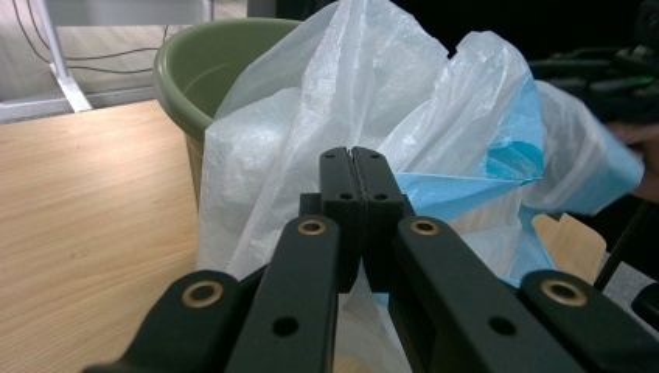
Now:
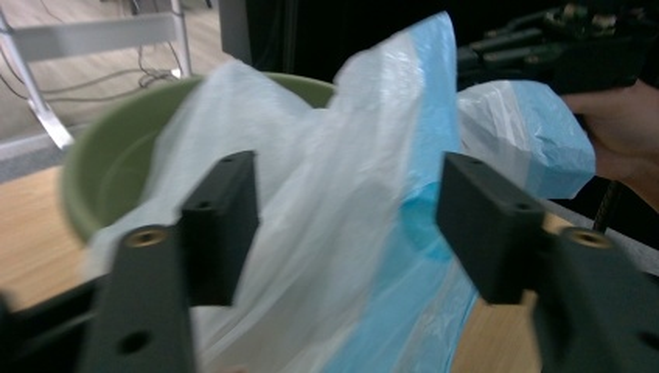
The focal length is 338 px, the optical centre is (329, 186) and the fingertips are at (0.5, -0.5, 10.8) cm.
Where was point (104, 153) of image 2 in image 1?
[183, 72]
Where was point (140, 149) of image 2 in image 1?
[204, 76]
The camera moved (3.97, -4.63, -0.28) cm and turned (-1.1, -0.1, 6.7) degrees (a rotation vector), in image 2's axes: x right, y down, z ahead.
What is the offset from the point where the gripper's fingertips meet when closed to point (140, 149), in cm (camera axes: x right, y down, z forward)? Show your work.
In image 1: (204, 76)
Lens distortion: small
Corrected for the turn = (204, 76) rotated by (1.1, 0.1, -6.7) degrees = (191, 84)
Disparity in y = 84 - 149 = -65 px
Pixels from centre = 84 - 186 = -102 px
Depth = (focal length · move down - pixels from centre · move ahead) / disparity = (338 · (-4.63) - (-102) · (-0.28)) / (-65) = (-1564.94 - 28.56) / (-65) = -1593.5 / (-65) = 24.5 cm
Right of the camera = (x - centre x) · depth / focal length = (140 - 329) · 24.5 / 338 = -13.7 cm
Down from the camera = (y - centre y) · depth / focal length = (149 - 186) · 24.5 / 338 = -2.7 cm
Offset = (right, down, depth) - fingertips = (-13.7, -2.7, 24.5) - (0.5, -0.5, 10.8) = (-14.2, -2.2, 13.7) cm
Between the fingers? no
